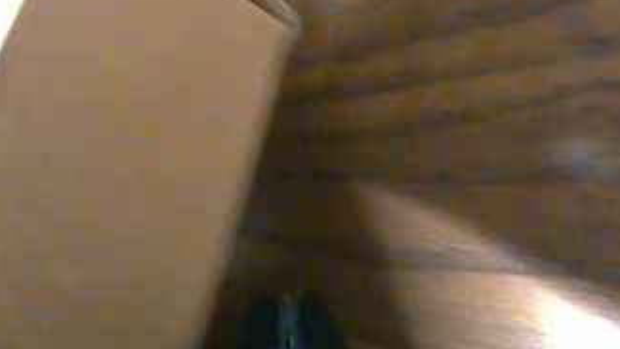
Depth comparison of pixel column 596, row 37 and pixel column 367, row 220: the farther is pixel column 367, row 220.
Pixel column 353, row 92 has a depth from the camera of 11 centimeters.
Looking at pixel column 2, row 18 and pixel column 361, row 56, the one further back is pixel column 361, row 56.
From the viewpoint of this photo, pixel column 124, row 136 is 8 centimeters away.
